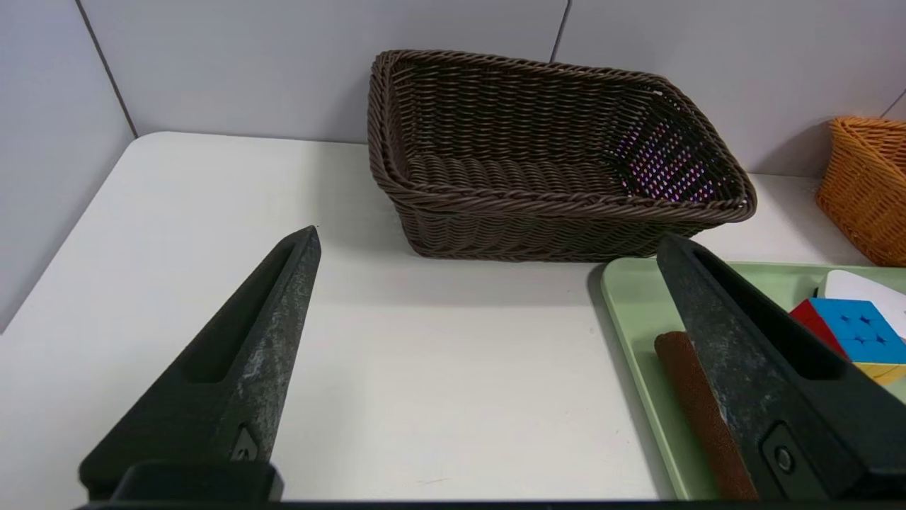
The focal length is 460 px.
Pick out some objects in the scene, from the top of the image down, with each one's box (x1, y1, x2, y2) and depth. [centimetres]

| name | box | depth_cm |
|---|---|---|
| dark brown wicker basket | [368, 50, 756, 261] | 47.9 |
| orange wicker basket | [816, 117, 906, 266] | 47.1 |
| green tray | [601, 259, 906, 499] | 38.3 |
| white plastic object | [818, 270, 906, 341] | 40.2 |
| colorful puzzle cube | [791, 298, 906, 384] | 32.4 |
| brown cylindrical object | [655, 332, 758, 499] | 31.7 |

